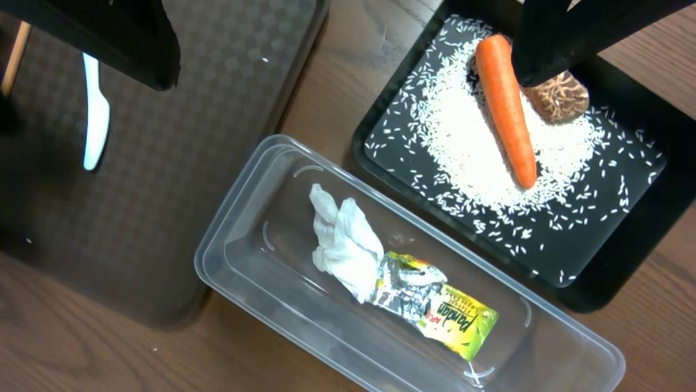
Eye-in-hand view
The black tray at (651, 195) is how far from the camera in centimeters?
33.1cm
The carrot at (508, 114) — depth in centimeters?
31.5cm
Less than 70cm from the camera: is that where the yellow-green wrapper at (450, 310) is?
Yes
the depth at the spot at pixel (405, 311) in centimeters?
33.9cm
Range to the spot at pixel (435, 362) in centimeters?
36.8cm
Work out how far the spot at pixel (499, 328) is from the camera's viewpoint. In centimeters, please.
36.0cm
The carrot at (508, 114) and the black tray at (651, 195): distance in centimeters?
16.2cm
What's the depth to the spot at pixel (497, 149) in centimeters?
33.7cm
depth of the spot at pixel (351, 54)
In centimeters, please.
34.2cm
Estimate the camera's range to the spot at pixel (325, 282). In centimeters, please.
36.7cm
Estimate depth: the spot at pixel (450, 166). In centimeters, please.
34.4cm
